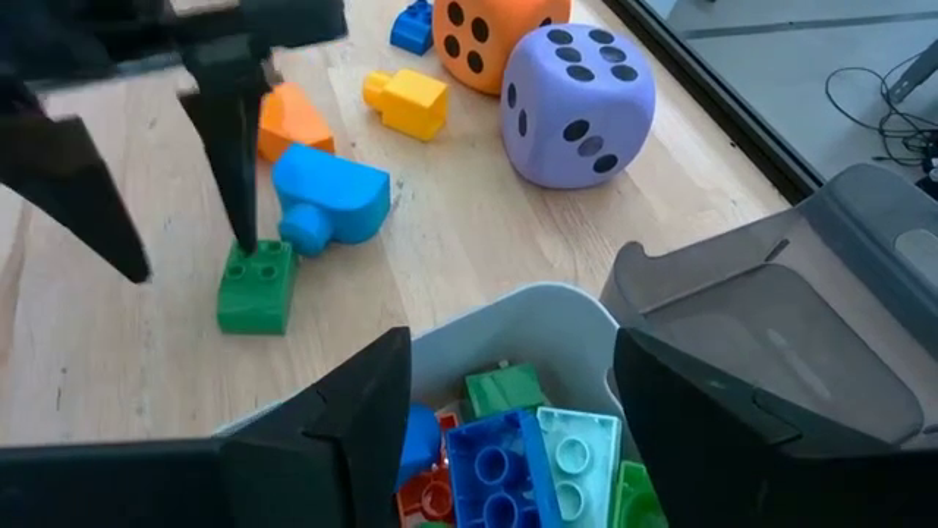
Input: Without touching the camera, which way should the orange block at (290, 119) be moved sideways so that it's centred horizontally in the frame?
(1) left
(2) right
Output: 2
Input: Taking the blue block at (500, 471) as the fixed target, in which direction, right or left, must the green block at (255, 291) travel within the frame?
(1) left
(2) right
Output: 2
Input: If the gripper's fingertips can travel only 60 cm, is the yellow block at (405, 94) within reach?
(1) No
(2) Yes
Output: 2
